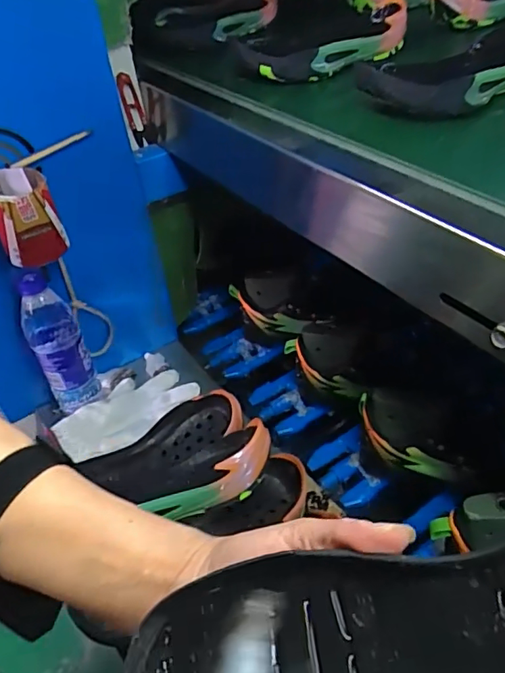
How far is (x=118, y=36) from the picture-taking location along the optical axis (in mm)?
595

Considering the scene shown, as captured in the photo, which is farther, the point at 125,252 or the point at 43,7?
the point at 125,252

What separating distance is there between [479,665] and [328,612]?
0.062 m

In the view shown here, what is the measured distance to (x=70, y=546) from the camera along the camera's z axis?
0.874ft

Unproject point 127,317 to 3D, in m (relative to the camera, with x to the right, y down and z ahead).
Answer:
(-0.189, -0.029, 0.779)

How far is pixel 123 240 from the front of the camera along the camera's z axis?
699mm

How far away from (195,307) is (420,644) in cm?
76.5

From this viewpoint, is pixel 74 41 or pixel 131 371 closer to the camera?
pixel 74 41

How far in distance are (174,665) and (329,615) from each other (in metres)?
0.070

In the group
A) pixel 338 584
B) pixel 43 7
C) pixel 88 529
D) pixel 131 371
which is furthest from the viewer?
pixel 131 371

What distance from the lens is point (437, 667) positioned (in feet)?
0.623

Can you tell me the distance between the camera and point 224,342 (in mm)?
867

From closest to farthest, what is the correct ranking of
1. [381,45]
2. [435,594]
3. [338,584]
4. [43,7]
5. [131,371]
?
1. [435,594]
2. [338,584]
3. [43,7]
4. [381,45]
5. [131,371]

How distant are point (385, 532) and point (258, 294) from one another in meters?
0.608

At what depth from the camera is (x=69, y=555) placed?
0.266 meters

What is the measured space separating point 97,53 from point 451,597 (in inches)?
24.58

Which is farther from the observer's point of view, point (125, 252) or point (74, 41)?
point (125, 252)

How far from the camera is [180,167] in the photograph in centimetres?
67.0

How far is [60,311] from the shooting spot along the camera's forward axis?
0.663 meters

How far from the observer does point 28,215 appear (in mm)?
535

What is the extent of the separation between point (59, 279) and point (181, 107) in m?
0.257

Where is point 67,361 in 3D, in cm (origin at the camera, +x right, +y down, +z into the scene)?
(-24.1, 3.2, 67.5)

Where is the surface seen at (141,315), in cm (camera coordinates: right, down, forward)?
(-16.9, -3.3, 78.8)
